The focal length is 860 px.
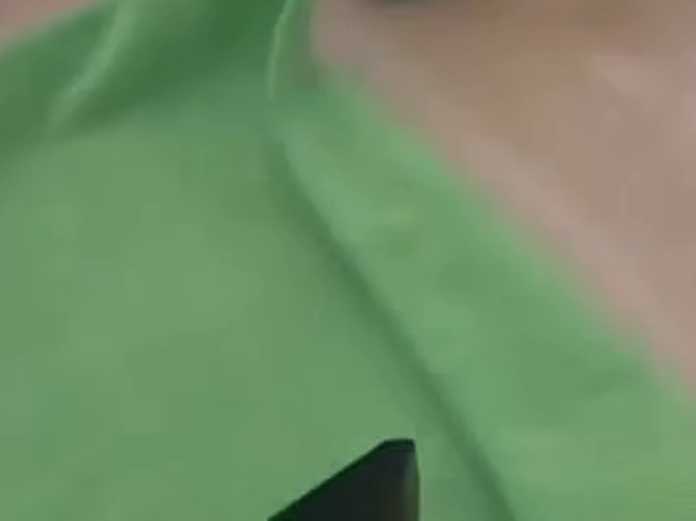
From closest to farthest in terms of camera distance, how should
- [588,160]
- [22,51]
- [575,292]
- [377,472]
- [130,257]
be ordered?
[377,472] → [575,292] → [588,160] → [130,257] → [22,51]

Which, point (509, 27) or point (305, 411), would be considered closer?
point (305, 411)

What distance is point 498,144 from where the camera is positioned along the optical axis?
0.299 m

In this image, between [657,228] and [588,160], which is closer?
[657,228]

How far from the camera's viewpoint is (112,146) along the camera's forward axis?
0.359 meters

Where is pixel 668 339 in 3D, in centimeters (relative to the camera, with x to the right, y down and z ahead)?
(8.9, 2.2, 22.6)

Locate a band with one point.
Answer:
[501,480]

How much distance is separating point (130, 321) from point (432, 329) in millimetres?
101

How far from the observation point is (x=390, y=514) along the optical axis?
8.7 centimetres

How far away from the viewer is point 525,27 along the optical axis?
13.35 inches

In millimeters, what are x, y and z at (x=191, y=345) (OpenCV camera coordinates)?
(-46, 27, 276)

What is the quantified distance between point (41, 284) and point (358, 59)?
0.477 feet

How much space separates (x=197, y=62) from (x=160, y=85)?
18 millimetres

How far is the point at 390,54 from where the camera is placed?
35.2 cm

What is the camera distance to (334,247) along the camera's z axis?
0.941 ft

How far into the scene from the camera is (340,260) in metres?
0.283

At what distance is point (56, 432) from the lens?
268 mm

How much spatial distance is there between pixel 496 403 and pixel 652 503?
0.051 m
